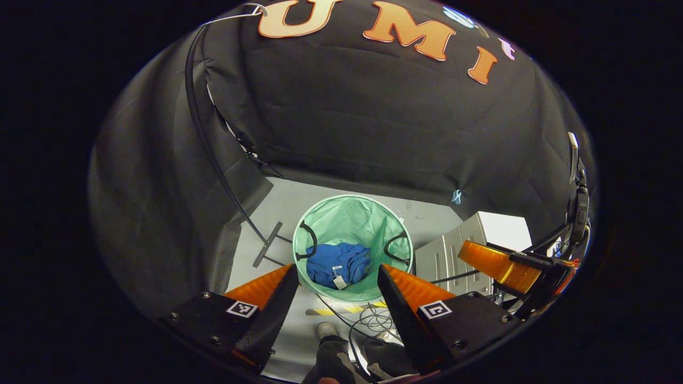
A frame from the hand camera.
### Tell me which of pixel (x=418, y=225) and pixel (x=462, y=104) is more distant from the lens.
pixel (x=418, y=225)

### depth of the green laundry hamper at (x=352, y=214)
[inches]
26.7 in

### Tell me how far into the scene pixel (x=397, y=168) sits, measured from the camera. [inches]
40.7 in

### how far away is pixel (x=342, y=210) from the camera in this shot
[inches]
25.2 in

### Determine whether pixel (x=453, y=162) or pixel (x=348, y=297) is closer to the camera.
pixel (x=348, y=297)

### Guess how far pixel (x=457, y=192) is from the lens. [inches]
44.5 in

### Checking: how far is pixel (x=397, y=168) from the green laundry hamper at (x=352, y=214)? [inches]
21.7 in

